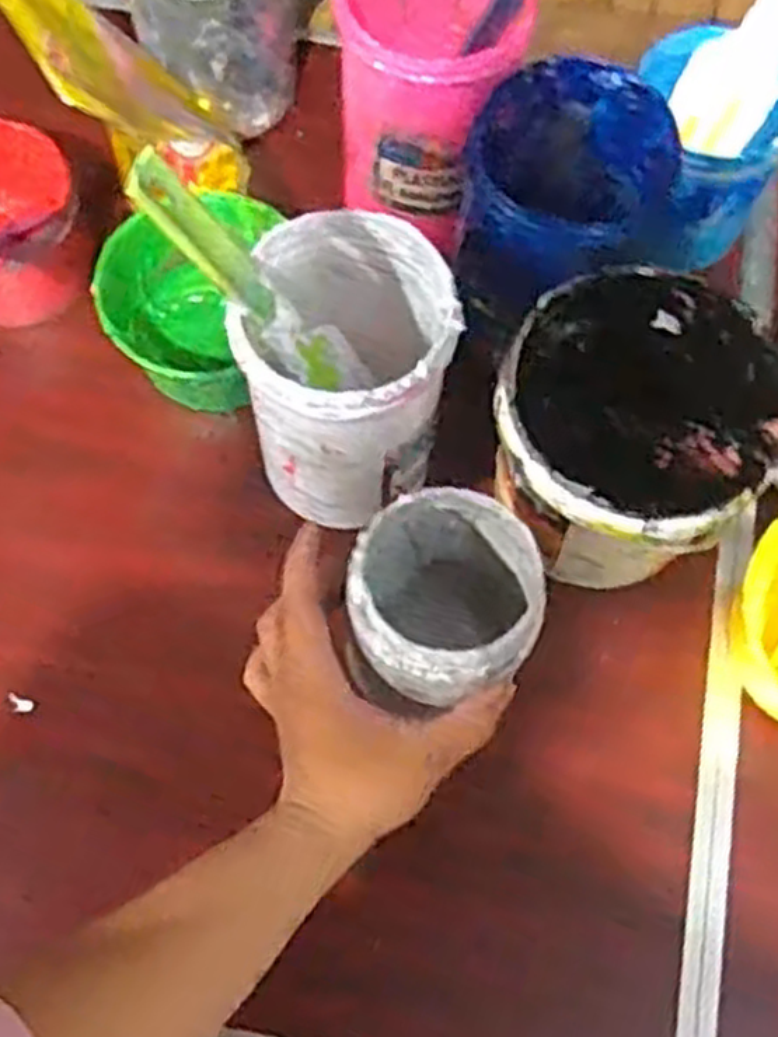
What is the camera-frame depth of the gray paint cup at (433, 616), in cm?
46.1
